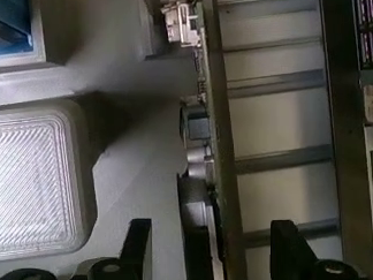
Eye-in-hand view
Question: How far is the gpu at pixel (215, 158) from where the picture was taken?
[A] 0.046 m
[B] 0.026 m
[C] 0.083 m
[D] 0.150 m
Answer: D

Question: For this image, is point (143, 114) less than 0.09 m away from the camera?
[A] Yes
[B] No
Answer: B

Question: What distance separates the grey holder at pixel (120, 146) from the camera?
[A] 0.223 m
[B] 0.110 m
Answer: A

Question: Along the camera's optical axis, how much farther is point (289, 146) than point (54, 17)?
[A] 0.040 m
[B] 0.137 m
[C] 0.074 m
Answer: A

Question: Which one is closer up, point (49, 224) or point (176, 249)?
[A] point (49, 224)
[B] point (176, 249)
Answer: A

